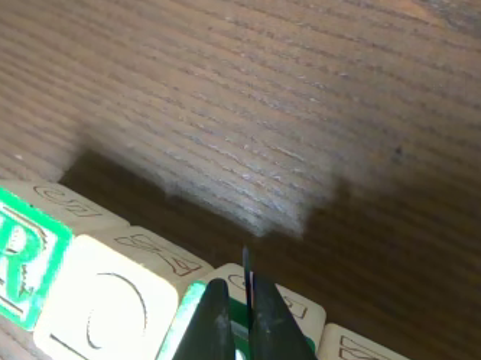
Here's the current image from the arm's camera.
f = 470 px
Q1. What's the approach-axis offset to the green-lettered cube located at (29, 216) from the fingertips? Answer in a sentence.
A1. It's 0.026m.

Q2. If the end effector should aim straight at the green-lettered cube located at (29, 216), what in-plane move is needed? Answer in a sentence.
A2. I'd say 0.050m left and 0.008m up.

